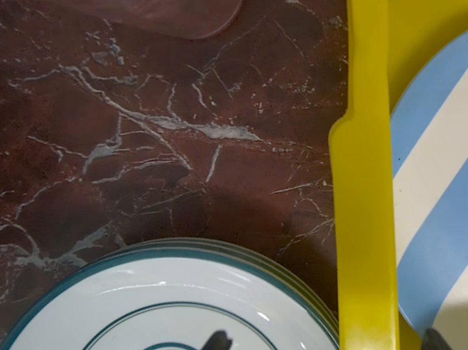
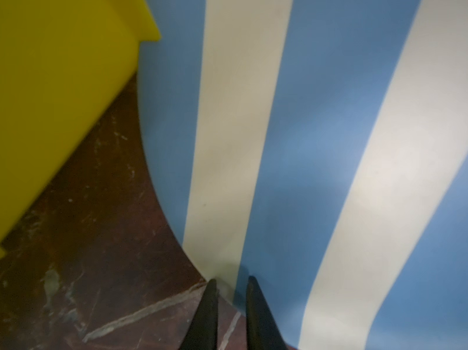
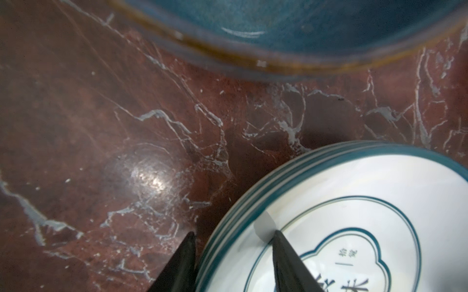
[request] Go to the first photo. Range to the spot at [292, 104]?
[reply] Close to 21.2 cm.
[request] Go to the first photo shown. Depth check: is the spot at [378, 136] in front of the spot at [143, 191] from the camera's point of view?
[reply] yep
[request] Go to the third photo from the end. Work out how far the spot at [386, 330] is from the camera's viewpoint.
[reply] About 12.0 cm.
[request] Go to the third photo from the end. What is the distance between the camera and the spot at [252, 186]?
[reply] 22.4 cm or so.
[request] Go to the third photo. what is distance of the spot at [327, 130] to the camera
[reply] Maybe 11.2 cm.
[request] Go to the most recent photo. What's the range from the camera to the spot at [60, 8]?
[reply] Roughly 7.9 cm.
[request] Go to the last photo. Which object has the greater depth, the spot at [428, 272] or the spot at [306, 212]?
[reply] The spot at [428, 272], by depth.
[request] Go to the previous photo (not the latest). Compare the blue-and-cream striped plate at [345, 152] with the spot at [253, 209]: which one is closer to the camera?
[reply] Should be the blue-and-cream striped plate at [345, 152].
